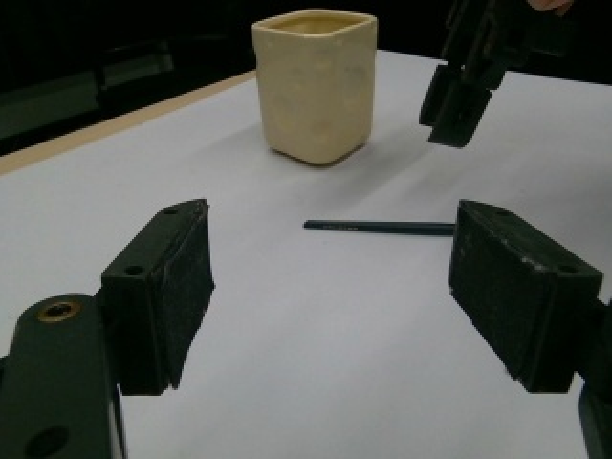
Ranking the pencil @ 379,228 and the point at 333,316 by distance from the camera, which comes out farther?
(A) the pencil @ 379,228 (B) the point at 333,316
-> (A) the pencil @ 379,228
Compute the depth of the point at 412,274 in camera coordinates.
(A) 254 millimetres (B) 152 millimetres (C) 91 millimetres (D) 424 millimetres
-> (A) 254 millimetres
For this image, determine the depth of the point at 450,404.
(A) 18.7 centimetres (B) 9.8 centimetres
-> (A) 18.7 centimetres
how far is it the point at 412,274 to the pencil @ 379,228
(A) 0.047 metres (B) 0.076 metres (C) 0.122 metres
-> (A) 0.047 metres
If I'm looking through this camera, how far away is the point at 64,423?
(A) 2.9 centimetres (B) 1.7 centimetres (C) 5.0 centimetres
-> (C) 5.0 centimetres
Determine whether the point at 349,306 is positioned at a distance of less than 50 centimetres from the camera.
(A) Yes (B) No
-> (A) Yes
